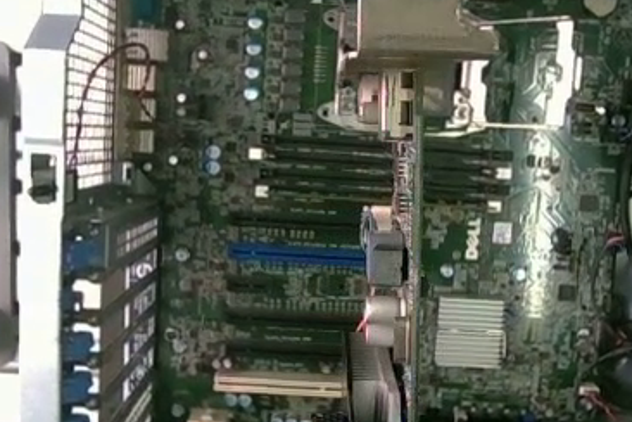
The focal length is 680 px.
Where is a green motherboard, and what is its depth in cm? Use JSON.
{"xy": [265, 185], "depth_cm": 40.1}
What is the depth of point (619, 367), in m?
0.44
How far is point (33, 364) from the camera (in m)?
0.27
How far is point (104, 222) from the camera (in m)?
0.32
